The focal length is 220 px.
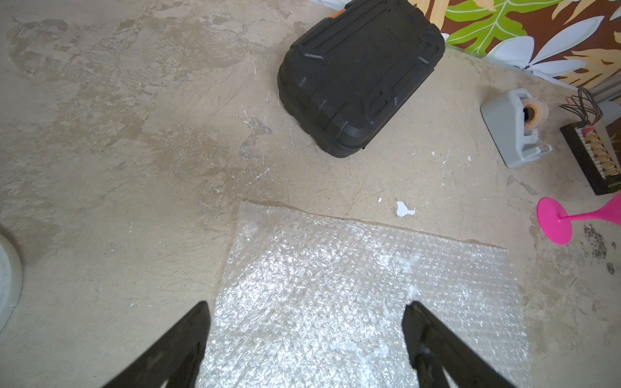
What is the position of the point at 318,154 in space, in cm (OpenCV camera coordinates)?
(1.2, -4.7, 29.4)

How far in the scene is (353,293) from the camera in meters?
0.256

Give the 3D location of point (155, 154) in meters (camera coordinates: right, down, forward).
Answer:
(-0.174, -0.040, 0.245)

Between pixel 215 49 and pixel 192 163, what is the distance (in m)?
0.160

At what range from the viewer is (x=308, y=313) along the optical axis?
239 mm

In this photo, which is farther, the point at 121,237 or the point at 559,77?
the point at 559,77

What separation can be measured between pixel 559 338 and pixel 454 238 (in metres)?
0.200

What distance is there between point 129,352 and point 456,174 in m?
0.453

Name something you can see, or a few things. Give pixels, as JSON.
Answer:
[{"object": "black connector board", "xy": [591, 158]}]

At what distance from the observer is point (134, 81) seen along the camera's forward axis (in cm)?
26.1

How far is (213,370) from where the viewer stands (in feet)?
0.674

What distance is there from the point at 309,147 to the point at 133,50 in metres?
0.247

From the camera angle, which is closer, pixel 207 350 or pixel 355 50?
pixel 207 350

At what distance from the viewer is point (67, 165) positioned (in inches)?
8.71

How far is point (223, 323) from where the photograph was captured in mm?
218

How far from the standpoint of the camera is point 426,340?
80 millimetres

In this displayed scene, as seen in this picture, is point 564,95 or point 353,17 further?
point 564,95

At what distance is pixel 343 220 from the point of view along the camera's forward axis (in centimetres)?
27.8
